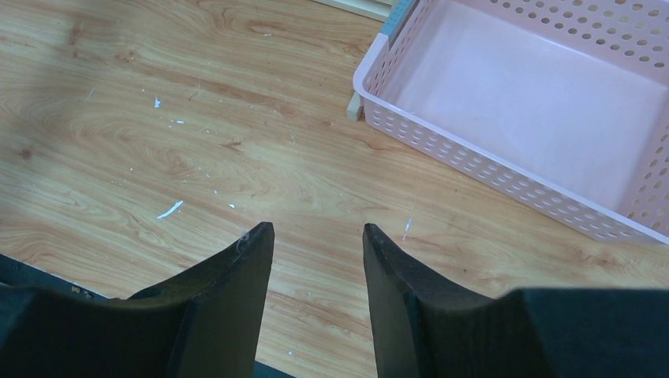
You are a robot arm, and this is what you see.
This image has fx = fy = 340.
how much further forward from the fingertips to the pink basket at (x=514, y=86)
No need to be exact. 0.25 m
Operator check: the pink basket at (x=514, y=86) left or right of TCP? Right
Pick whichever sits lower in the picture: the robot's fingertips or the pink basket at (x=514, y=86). The robot's fingertips
